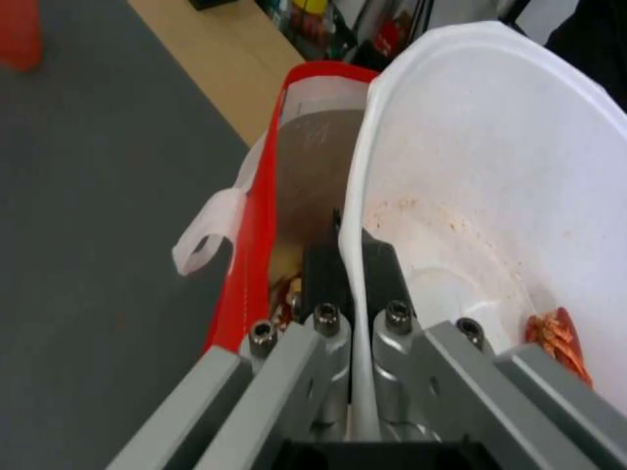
**Which sits closer to the camera, the surface at (243, 67) or the surface at (396, 352), in this frame?**
The surface at (396, 352).

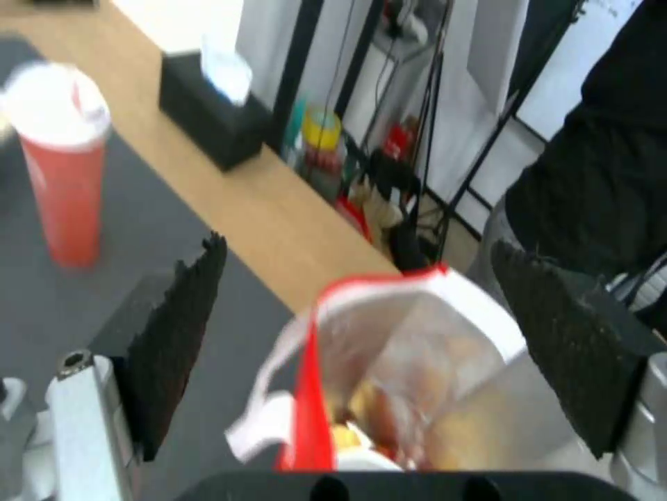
**Which sits closer to the camera, the surface at (435, 37) or the surface at (308, 44), in this frame?**
The surface at (308, 44).

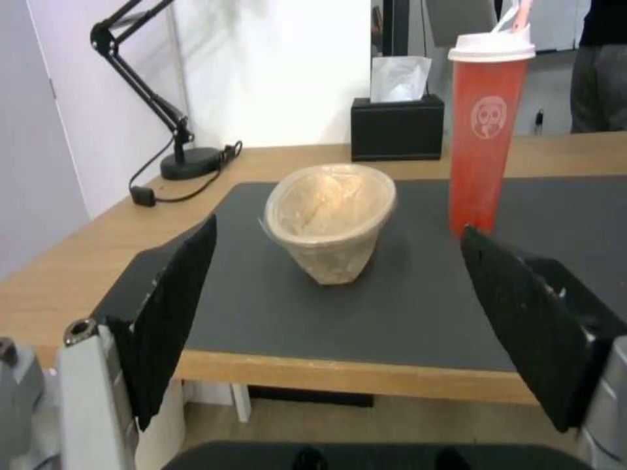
**Which sits closer to the camera, the surface at (264, 149) or the surface at (414, 134), in this frame?**
The surface at (414, 134).

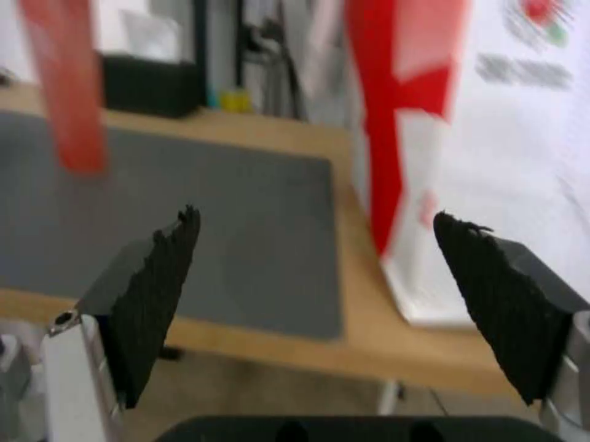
**Which sits closer to the camera, the surface at (292, 173) or the surface at (83, 227), in this frame?**
The surface at (83, 227).

